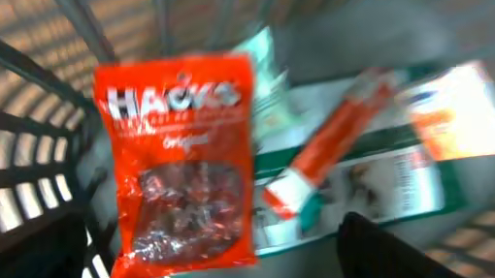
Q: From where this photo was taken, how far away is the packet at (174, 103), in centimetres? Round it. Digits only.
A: 21
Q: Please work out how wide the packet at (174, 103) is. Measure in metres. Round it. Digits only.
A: 0.10
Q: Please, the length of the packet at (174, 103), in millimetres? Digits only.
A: 148
